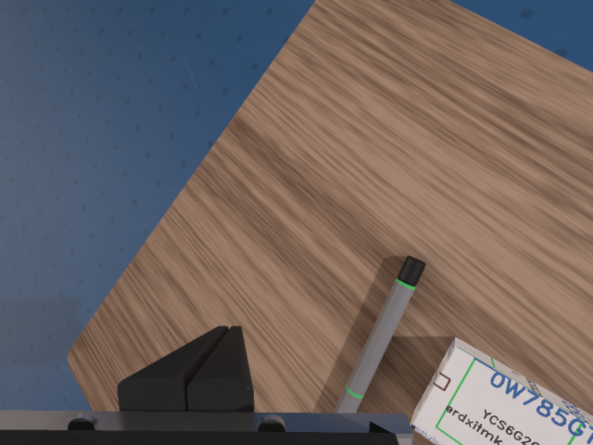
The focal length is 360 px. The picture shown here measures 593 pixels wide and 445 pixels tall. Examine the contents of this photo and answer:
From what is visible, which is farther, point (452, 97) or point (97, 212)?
point (97, 212)

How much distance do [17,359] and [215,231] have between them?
0.255m

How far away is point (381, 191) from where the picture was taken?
0.690ft

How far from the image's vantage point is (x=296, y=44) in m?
0.244

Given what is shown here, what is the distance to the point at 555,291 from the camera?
0.561 ft

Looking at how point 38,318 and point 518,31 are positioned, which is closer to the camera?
point 518,31

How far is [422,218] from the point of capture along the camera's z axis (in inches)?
7.85

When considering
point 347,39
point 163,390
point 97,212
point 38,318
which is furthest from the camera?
point 38,318

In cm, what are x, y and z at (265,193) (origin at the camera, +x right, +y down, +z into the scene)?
(-2.1, -2.0, 24.3)

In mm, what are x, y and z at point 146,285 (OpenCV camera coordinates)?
(-117, 49, 281)

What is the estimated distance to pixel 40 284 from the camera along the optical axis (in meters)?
0.337

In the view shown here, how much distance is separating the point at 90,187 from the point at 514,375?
0.338m

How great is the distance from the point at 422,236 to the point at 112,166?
10.24 inches

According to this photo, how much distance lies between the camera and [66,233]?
0.328 m

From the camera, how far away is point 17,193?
36.6cm

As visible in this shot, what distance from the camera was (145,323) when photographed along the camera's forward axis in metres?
0.277

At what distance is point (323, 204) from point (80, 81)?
0.911ft
